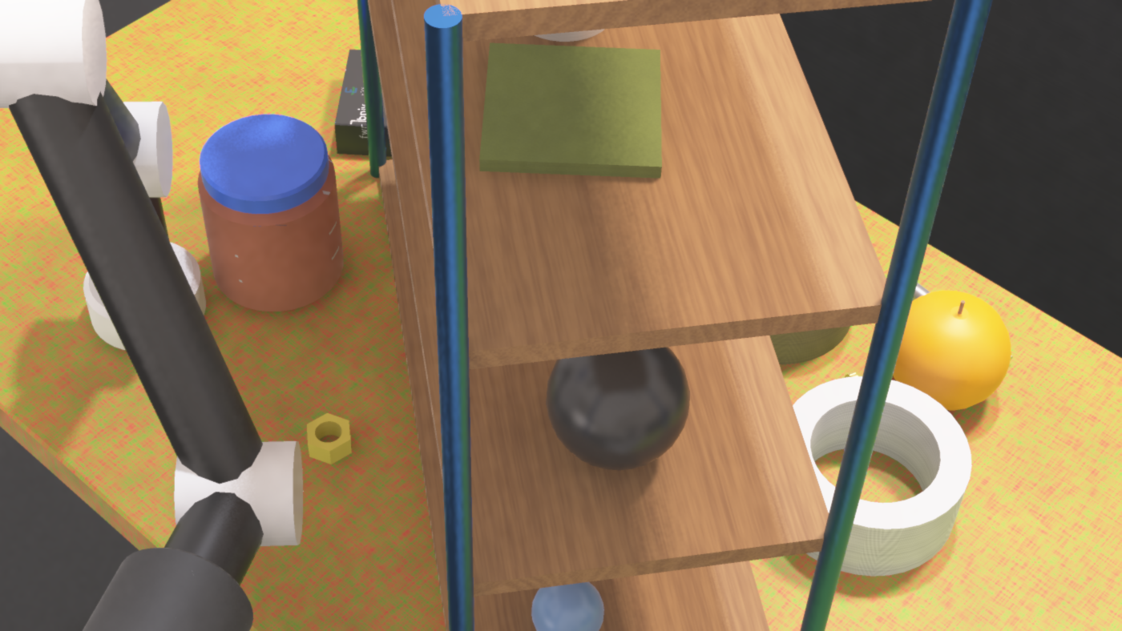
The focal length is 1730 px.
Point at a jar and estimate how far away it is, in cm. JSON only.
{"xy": [271, 212], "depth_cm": 106.2}
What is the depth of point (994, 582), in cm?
100.6
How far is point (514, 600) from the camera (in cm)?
97.6
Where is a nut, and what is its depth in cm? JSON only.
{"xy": [328, 428], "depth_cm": 106.0}
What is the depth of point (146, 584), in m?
0.829
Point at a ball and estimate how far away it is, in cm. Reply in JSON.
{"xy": [568, 608], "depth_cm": 93.0}
